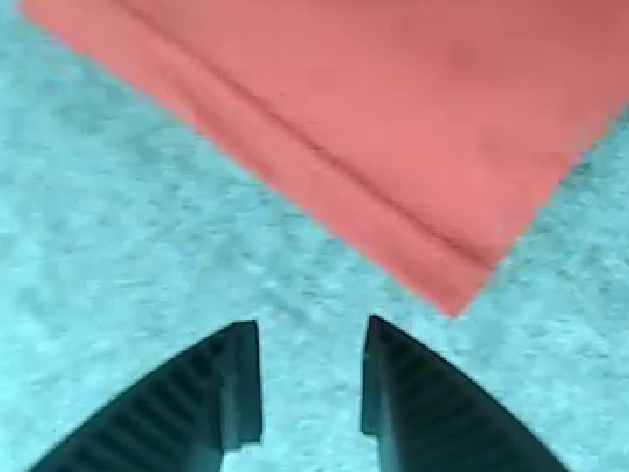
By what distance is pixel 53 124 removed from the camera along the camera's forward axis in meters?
0.240

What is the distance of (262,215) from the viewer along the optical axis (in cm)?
24.0

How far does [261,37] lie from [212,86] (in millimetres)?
20

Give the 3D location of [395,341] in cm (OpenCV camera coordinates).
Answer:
(1.3, 1.7, 12.9)

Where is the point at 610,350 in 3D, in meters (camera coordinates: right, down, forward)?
(0.087, 0.034, 0.235)

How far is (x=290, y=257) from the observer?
0.243m

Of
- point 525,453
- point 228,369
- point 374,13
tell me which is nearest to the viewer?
point 525,453

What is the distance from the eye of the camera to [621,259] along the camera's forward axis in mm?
225

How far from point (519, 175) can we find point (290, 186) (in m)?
0.064

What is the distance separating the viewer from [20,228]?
10.07 inches

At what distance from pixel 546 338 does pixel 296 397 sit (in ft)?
0.268

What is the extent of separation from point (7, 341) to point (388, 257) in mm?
138

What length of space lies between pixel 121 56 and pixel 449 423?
6.24 inches

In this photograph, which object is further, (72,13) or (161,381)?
(72,13)

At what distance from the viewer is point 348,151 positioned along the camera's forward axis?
0.719ft

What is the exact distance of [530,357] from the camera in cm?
24.0

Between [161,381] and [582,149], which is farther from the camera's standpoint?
[582,149]

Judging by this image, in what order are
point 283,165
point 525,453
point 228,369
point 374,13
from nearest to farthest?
point 525,453, point 228,369, point 374,13, point 283,165

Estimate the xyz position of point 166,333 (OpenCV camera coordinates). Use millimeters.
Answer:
(-49, 32, 260)

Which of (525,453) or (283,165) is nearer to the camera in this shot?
(525,453)

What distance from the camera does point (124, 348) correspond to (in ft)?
0.870

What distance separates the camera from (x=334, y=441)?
26.4 centimetres

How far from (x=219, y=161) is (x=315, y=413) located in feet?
0.293
